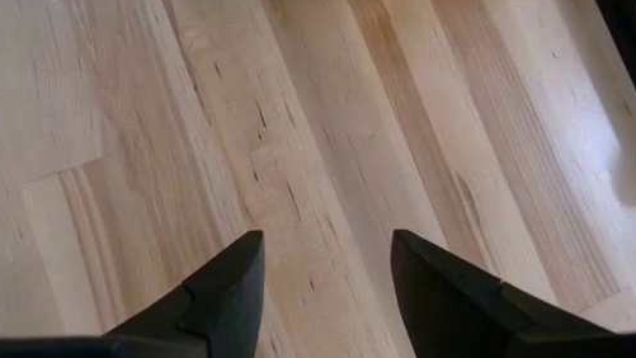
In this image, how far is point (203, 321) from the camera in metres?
0.06

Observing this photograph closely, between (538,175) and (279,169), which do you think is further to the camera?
(538,175)

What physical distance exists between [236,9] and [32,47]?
0.317 ft

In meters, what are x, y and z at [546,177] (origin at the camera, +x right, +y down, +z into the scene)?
(0.120, -0.001, 0.222)

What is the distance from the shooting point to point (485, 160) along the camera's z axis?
0.22 meters

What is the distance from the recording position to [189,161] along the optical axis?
0.19 meters

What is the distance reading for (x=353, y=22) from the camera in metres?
0.21

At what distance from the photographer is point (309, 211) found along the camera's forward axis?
0.646 feet

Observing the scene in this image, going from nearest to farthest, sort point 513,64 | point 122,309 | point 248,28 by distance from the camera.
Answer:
point 122,309
point 248,28
point 513,64

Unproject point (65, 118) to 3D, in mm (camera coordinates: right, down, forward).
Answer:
(-116, -28, 181)

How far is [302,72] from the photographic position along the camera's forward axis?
0.20 meters

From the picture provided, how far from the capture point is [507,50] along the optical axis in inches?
8.96

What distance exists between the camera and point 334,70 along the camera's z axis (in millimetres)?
208

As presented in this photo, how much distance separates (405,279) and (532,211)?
0.503 feet

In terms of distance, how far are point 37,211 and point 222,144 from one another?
0.09 metres

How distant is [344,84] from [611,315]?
182 mm

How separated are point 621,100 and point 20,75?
0.31m

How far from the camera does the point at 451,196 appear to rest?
0.21 m

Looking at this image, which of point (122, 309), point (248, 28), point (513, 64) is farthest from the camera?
point (513, 64)

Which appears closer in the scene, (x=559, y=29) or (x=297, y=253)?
(x=297, y=253)

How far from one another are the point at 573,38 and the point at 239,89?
188 mm

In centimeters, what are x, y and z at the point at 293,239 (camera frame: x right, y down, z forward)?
(-1.2, 2.8, 19.4)
